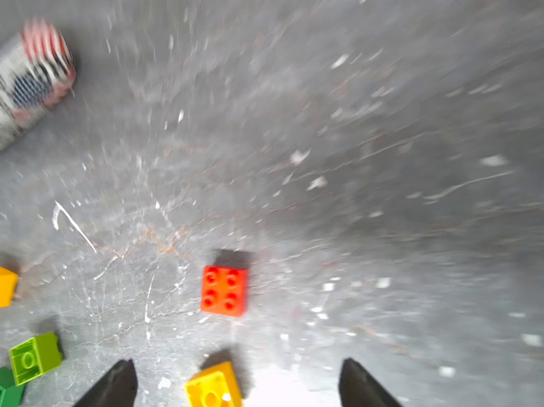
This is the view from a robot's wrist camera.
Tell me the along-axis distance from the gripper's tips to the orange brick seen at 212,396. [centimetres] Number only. 6.0
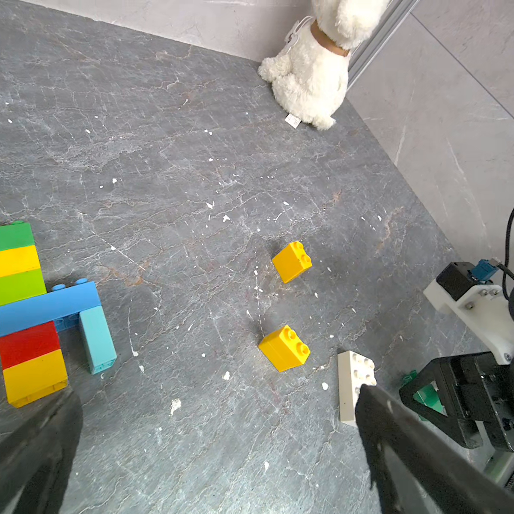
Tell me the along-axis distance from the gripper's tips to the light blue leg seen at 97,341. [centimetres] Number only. 8.9
